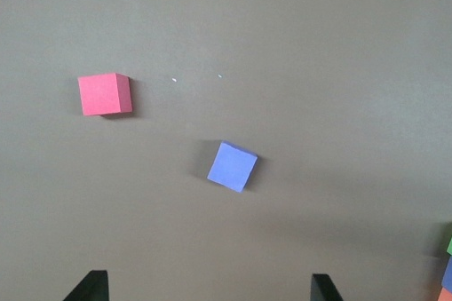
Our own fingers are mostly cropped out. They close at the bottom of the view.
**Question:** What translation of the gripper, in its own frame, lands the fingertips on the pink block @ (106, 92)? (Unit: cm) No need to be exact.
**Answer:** 18 cm left, then 13 cm up, then 37 cm forward.

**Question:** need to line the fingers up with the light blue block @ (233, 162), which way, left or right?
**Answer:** Right.

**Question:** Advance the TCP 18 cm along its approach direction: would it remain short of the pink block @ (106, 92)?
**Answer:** Yes.

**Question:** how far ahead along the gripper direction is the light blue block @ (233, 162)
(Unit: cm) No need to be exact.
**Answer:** About 37 cm.

